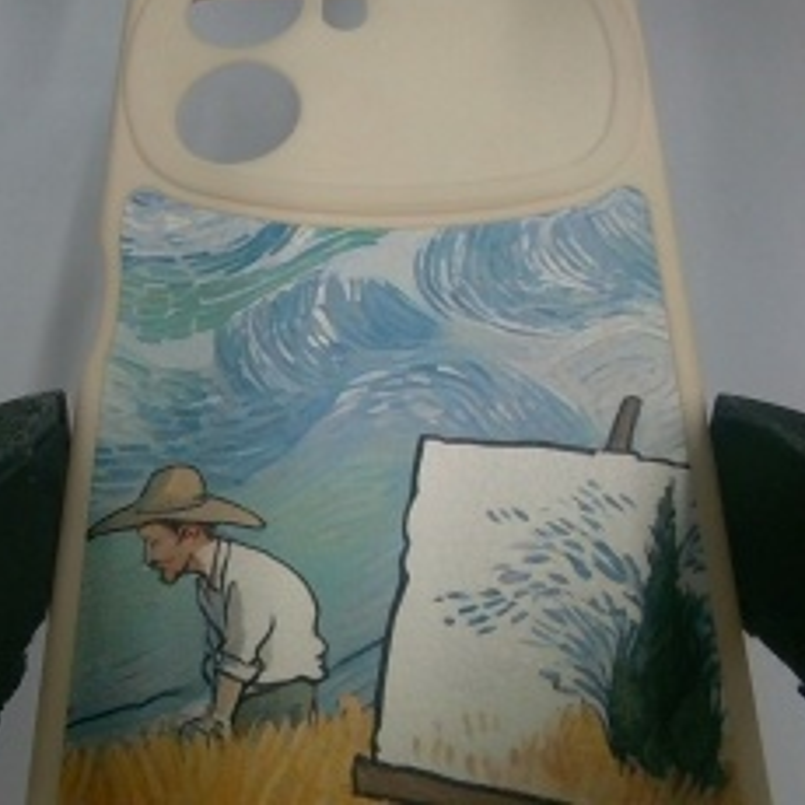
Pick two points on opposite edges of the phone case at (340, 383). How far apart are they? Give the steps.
True size ≈ 7.2 cm
Opposite edges: (82, 383), (694, 383)
Size in the image = 694 − 82 = 612 px
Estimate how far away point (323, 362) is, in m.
0.089
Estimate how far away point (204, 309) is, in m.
0.091
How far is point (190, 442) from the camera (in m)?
0.086
